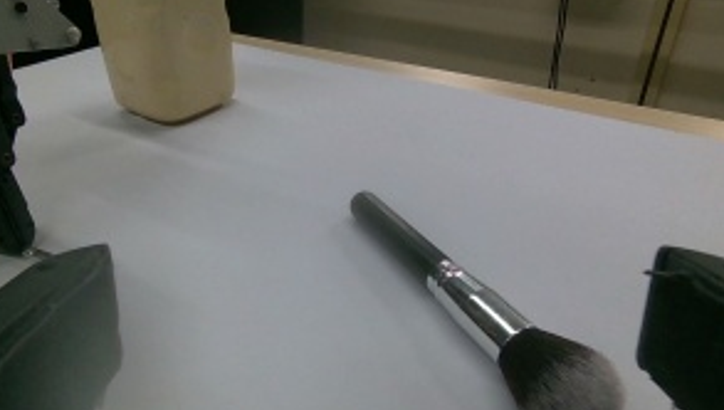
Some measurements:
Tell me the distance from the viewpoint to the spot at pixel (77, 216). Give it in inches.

11.7 inches

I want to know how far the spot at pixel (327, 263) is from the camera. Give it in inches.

10.3 inches

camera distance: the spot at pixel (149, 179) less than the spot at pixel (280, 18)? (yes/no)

Yes

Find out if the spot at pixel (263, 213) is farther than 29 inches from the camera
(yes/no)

No

